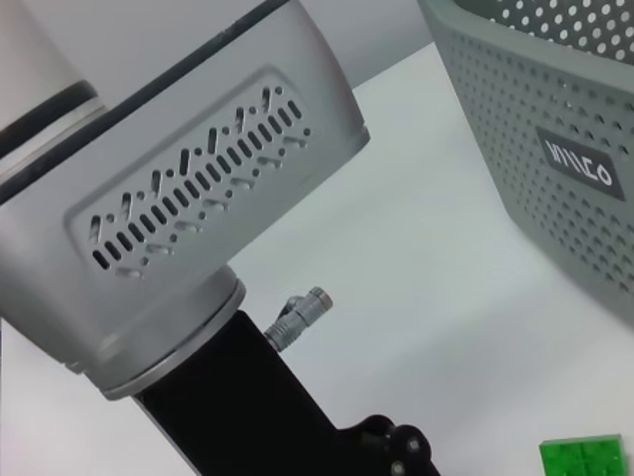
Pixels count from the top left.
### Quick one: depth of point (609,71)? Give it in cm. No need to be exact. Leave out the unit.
29

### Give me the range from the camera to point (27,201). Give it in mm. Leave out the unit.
225

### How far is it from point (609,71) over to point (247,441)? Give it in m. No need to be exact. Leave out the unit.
0.17

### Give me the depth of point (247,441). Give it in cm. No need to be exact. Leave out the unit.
27

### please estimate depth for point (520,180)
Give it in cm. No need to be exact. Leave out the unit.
44

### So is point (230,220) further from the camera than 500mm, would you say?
No

